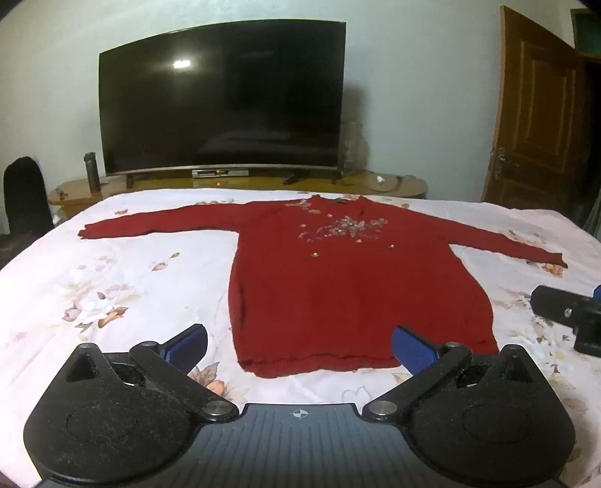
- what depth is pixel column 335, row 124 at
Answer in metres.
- Approximately 1.139 metres.
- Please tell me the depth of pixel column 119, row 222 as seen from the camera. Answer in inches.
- Approximately 24.2 inches.
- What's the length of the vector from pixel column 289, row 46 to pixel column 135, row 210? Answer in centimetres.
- Approximately 91.0 centimetres.
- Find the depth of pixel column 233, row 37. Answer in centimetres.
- Approximately 90.5 centimetres.
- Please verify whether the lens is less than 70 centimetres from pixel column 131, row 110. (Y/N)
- N.
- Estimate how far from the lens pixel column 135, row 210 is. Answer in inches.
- Approximately 26.9 inches.
